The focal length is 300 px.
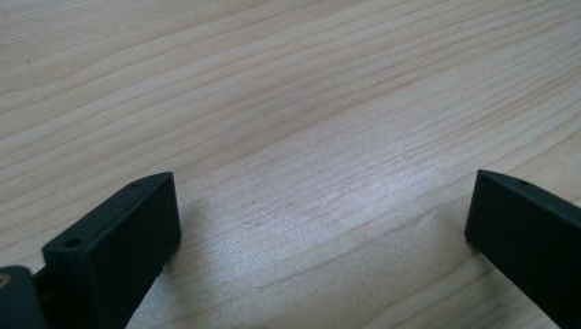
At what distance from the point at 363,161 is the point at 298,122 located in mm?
26

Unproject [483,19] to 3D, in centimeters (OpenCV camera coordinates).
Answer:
(8.4, -6.4, 12.9)

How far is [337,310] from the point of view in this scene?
0.256ft

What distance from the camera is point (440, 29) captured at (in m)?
0.13

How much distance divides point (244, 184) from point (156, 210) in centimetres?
3.0

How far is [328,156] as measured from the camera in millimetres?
98

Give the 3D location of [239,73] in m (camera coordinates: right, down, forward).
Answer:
(-0.020, -0.036, 0.115)

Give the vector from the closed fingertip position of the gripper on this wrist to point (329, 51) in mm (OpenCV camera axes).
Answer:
(6, -54, 7)

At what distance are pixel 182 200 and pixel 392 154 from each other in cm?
6.9

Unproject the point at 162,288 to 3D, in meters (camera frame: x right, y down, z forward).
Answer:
(-0.034, 0.032, 0.078)

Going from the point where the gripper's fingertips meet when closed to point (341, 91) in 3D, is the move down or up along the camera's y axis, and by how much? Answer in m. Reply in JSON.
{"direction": "up", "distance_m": 0.035}

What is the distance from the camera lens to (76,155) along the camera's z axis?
0.325 feet

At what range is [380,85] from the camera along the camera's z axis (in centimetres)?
11.2

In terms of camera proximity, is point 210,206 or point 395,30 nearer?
point 210,206

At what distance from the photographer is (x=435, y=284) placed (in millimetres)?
81

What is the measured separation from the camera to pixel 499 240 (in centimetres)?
6.9

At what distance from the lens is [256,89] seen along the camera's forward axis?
0.366 feet

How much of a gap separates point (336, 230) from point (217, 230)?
3.5 cm

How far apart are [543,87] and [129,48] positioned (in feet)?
0.54

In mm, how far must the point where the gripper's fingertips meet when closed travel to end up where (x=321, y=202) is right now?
22

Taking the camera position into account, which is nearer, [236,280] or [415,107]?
[236,280]

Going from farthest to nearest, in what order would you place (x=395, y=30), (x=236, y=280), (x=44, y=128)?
(x=395, y=30)
(x=44, y=128)
(x=236, y=280)

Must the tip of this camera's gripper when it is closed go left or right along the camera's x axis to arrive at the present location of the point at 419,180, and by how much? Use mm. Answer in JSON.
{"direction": "right", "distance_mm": 31}

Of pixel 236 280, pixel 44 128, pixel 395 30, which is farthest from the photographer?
pixel 395 30

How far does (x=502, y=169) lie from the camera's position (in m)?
0.10

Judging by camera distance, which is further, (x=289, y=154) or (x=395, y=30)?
(x=395, y=30)

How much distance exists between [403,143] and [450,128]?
0.02 metres
